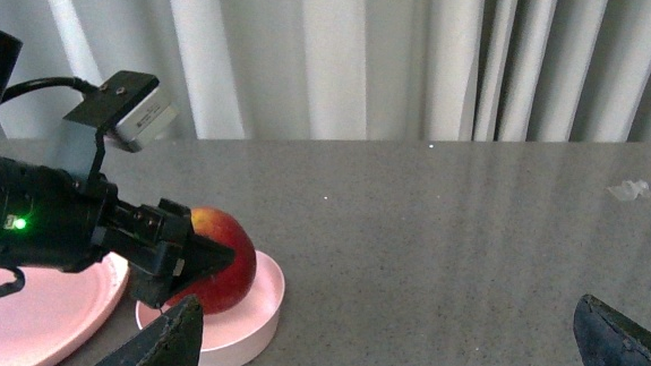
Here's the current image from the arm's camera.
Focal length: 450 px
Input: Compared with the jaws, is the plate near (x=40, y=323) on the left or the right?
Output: Left!
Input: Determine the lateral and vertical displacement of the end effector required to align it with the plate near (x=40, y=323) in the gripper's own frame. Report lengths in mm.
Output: 286 mm to the left, 219 mm down.
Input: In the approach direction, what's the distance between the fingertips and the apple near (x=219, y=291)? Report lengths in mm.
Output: Approx. 194 mm.
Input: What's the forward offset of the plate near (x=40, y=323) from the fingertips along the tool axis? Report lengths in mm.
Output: Roughly 215 mm.
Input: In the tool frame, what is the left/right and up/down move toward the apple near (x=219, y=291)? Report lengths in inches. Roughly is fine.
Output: 4 in to the left, 6 in down.
